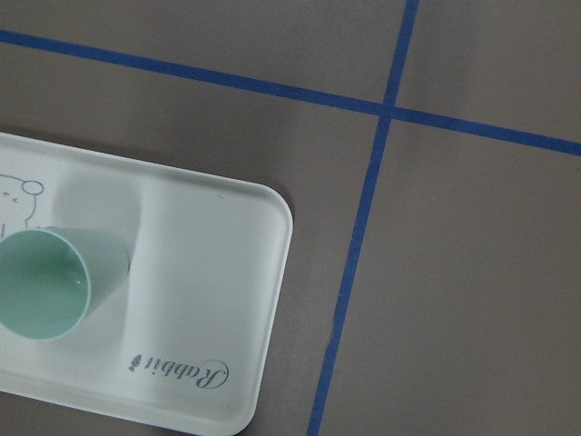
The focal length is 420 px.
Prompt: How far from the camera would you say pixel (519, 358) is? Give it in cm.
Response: The depth is 34 cm.

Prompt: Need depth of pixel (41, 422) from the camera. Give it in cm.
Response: It's 35 cm away.

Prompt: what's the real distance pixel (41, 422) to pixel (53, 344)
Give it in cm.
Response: ~7 cm

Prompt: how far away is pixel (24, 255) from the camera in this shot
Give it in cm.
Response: Pixel (24, 255) sits about 29 cm away.

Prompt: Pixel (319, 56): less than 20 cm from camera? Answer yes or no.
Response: no

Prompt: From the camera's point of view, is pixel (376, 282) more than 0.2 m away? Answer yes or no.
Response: yes

